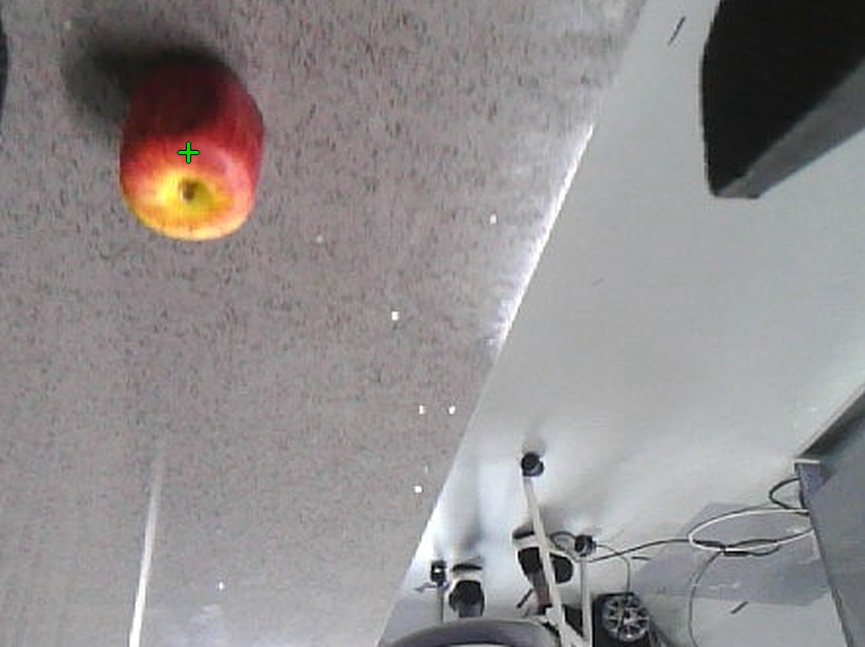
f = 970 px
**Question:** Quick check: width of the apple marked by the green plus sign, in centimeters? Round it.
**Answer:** 6

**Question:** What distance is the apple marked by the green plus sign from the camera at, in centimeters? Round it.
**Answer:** 41

